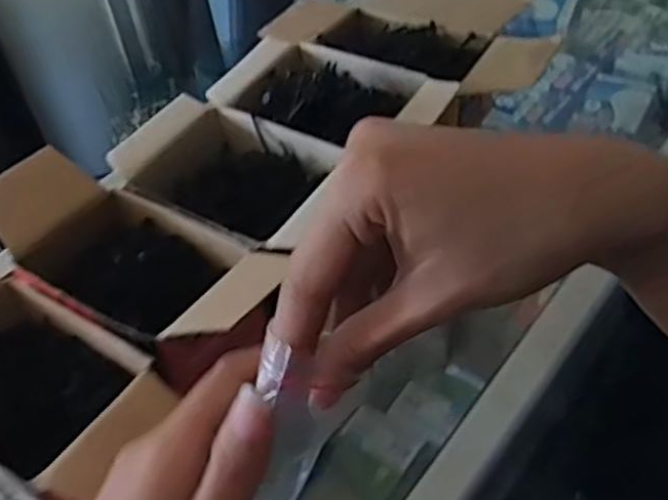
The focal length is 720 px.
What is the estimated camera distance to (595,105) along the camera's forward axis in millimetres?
722

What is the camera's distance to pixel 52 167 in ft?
1.527

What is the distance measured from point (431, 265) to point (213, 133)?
0.347m

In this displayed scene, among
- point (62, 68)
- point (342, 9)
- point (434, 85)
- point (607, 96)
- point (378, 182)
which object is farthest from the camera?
point (62, 68)

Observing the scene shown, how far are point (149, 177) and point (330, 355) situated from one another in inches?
11.64

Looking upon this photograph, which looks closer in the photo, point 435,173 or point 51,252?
point 435,173

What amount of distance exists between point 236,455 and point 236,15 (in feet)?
2.360

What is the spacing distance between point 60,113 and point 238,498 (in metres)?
1.293

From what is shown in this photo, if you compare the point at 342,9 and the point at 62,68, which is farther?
the point at 62,68

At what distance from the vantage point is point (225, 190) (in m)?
0.547

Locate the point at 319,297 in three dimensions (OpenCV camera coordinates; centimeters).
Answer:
(-0.4, 1.5, 21.8)

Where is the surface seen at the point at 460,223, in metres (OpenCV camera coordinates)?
(0.035, -0.007, 0.200)

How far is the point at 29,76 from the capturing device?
4.321 ft

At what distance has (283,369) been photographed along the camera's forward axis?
224mm

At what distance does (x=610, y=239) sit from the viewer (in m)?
0.206

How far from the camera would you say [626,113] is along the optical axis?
702mm

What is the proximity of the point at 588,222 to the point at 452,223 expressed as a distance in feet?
0.126

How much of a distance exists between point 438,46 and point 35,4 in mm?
1004

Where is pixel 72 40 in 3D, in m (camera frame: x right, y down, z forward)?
(-0.492, -0.393, 1.383)

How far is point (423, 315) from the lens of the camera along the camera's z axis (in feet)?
0.713

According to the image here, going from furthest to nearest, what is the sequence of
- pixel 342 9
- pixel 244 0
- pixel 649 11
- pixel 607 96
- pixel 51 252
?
1. pixel 649 11
2. pixel 244 0
3. pixel 607 96
4. pixel 342 9
5. pixel 51 252

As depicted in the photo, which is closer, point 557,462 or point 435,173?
point 435,173

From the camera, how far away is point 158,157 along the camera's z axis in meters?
0.491
